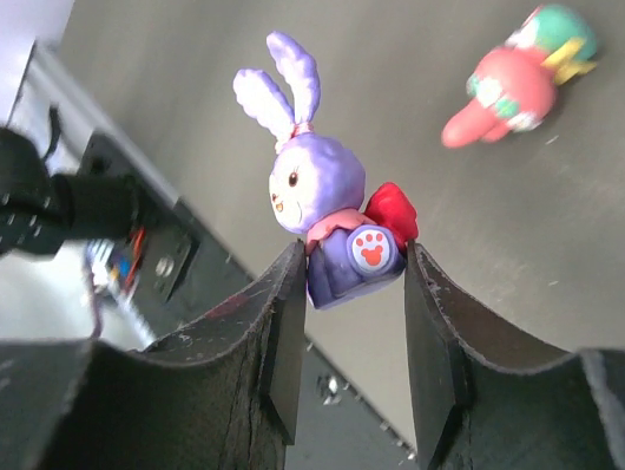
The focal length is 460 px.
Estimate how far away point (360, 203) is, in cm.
14.4
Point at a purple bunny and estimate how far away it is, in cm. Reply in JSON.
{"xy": [316, 183], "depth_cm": 13.4}
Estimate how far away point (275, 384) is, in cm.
8.6
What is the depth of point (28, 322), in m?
0.54
